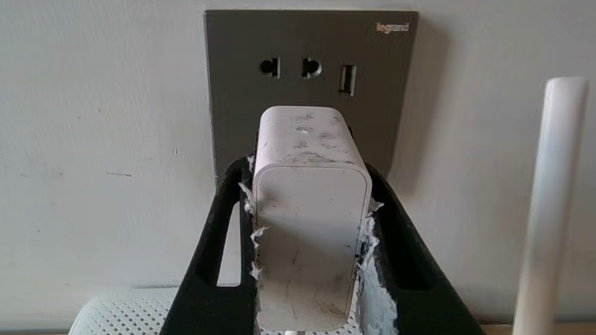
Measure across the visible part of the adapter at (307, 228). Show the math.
Actual size: about 2.8 cm
Opposite edges: (253, 222), (362, 234)
Size in the image = sqrt((362 - 253)^2 + (234 - 222)^2) = 110 px
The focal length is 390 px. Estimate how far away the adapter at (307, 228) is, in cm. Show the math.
Depth = focal length * actual size / size in the image = 390 * 2.8 / 110 = 9.9 cm
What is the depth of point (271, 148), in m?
0.103
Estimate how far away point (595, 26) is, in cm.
16.8
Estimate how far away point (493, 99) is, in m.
0.182
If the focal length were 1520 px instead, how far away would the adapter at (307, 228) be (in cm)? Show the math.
Depth = focal length * actual size / size in the image = 1520 * 2.8 / 110 = 38.7 cm
